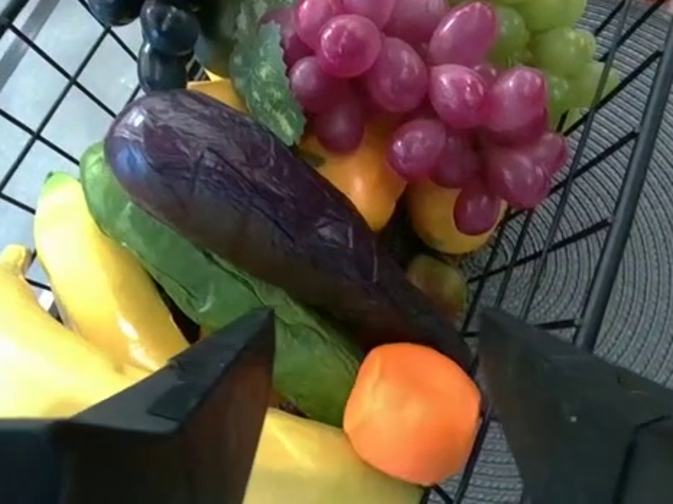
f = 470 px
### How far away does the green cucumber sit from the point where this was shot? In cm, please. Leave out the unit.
15.7

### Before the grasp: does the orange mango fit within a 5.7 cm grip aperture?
yep

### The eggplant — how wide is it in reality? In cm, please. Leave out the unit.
3.6

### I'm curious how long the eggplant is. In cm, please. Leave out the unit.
13.1

